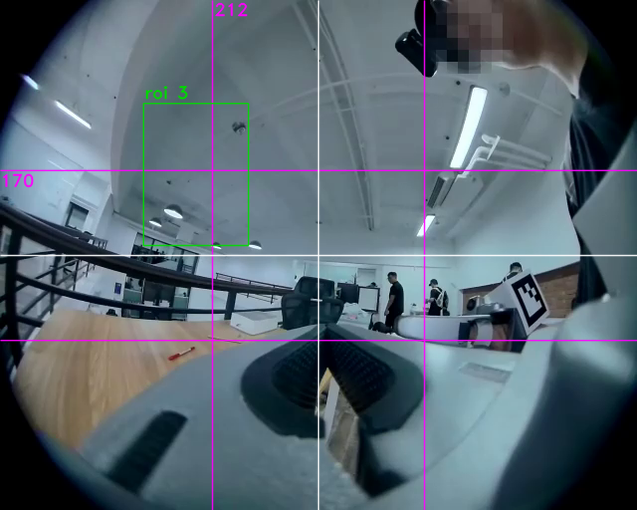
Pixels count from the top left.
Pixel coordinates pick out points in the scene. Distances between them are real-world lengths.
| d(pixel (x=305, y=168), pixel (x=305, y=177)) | 0.8 ft |
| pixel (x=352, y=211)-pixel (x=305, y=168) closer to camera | pixel (x=305, y=168) |
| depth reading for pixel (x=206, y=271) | 19.1 ft |
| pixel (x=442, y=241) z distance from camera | 14.3 ft |
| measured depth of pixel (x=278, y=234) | 20.1 ft |
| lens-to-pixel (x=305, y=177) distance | 10.7 ft |
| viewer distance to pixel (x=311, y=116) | 6.4 ft |
